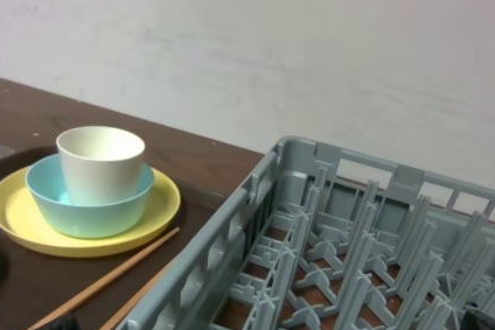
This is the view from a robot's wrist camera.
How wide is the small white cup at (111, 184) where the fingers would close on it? 0.068 metres.
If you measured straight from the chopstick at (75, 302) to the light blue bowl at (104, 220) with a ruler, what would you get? 0.083 metres.
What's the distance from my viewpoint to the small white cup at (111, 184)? 0.343 metres.
